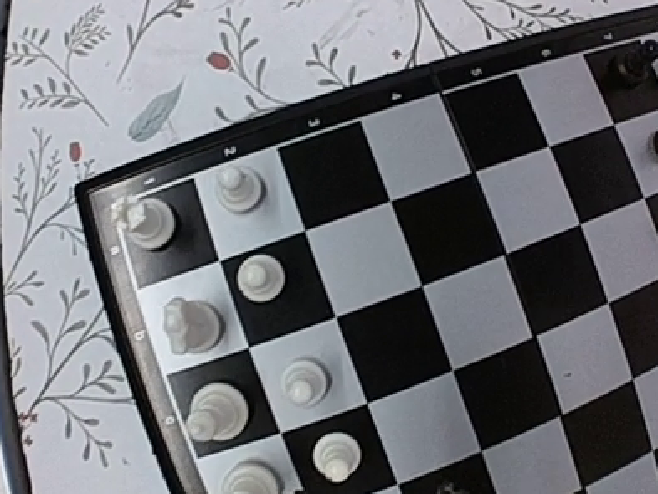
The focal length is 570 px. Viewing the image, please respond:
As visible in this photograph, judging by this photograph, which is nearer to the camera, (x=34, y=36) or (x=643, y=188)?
(x=643, y=188)

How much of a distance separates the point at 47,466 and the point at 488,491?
172 millimetres

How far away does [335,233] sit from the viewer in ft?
0.647

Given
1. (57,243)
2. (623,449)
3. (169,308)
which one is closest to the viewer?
(169,308)

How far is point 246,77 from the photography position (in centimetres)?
22.1

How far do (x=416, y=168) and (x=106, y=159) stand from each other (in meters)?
0.122

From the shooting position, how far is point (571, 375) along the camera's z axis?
0.191m

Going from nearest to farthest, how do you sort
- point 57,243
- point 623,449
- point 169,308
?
point 169,308 → point 623,449 → point 57,243

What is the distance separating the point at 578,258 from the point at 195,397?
146mm

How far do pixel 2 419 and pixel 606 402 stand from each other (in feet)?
0.790

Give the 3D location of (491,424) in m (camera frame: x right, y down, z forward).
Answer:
(0.057, 0.063, 0.189)

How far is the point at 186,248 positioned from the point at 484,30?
0.150 metres

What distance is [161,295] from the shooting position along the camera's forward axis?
0.638ft

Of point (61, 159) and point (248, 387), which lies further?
point (61, 159)

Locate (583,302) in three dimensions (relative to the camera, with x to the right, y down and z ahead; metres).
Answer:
(0.093, 0.021, 0.194)

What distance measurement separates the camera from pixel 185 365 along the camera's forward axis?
192mm

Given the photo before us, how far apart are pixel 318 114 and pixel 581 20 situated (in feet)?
0.386

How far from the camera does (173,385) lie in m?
0.191

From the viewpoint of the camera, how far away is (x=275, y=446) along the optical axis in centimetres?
18.9

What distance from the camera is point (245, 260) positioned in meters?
0.191

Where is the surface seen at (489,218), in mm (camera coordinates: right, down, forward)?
(57, -10, 198)

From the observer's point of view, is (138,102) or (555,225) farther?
(138,102)

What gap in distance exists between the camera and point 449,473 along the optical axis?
0.188 m
